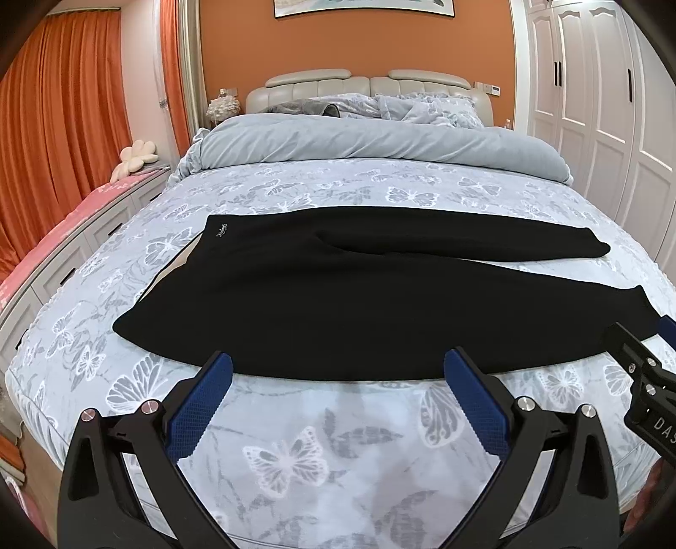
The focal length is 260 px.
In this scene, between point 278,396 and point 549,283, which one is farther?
point 549,283

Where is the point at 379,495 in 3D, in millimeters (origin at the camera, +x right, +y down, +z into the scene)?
(33, 169, 144)

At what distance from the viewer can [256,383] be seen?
0.234 metres

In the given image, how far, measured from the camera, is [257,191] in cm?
67.0

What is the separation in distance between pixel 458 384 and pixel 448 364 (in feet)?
0.043

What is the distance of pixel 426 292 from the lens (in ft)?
0.980

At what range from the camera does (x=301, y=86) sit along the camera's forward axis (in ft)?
4.917

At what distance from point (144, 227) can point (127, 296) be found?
329mm

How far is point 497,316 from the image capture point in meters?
0.263

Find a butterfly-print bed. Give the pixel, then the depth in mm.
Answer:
[295, 456], 176 mm

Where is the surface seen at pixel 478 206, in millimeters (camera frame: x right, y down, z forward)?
(333, -160, 533)

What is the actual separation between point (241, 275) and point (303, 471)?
0.834ft

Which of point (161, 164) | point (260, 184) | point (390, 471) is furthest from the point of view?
point (161, 164)

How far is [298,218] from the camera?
443mm

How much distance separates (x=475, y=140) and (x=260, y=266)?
0.926m

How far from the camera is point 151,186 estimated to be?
1.487m

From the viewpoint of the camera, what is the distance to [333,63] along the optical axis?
1.513 m

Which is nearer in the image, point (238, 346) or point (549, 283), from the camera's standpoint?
point (238, 346)
